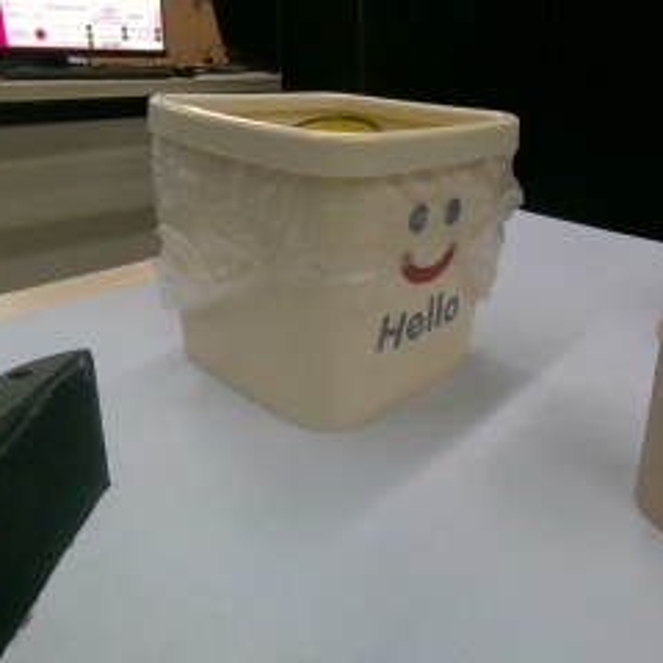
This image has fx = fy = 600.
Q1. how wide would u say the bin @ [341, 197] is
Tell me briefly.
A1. About 190 mm across.

